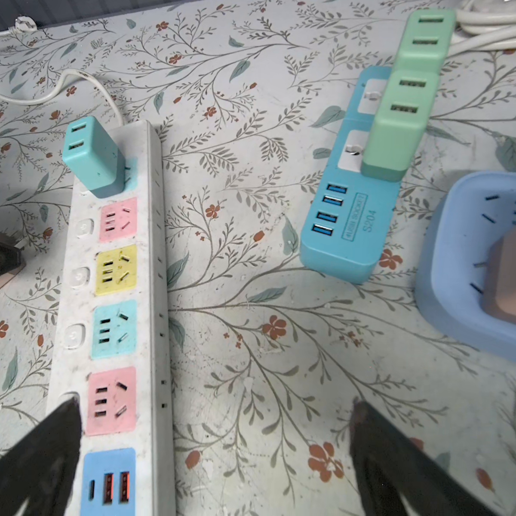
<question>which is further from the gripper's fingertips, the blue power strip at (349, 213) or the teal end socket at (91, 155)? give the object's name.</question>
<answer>teal end socket</answer>
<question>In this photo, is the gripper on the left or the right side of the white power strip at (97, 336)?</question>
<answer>right</answer>
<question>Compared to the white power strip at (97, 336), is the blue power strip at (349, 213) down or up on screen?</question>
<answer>up</answer>
